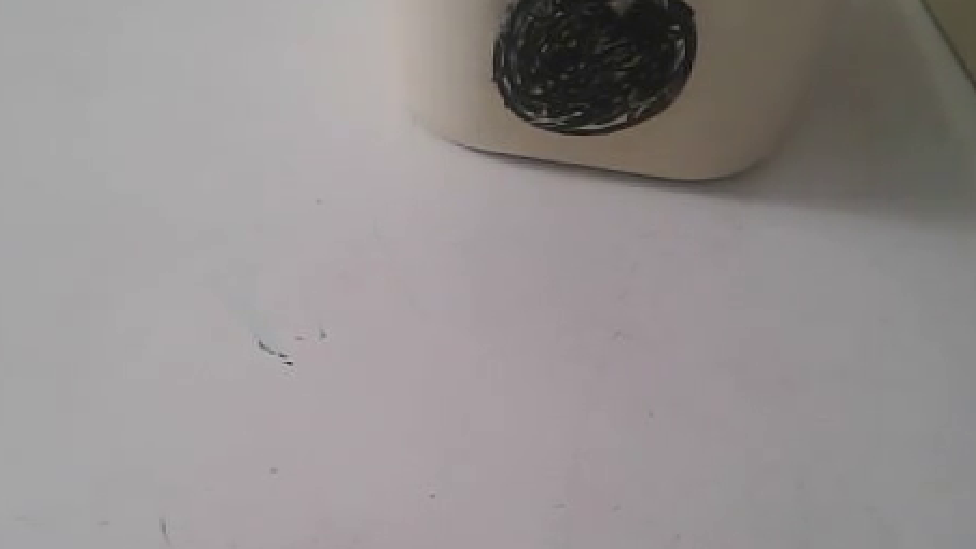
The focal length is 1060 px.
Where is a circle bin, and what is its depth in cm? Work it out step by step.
Pixel: (608, 65)
Endpoints: (399, 46), (819, 46)
Size in pixels = 819 - 399 = 420 px
Real size ≈ 11.1 cm
Depth = focal length * real size / size in pixels = 1060 * 11.1 / 420 = 28.0 cm
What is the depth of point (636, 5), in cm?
25.8
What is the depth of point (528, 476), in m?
0.25
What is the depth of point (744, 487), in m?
0.25
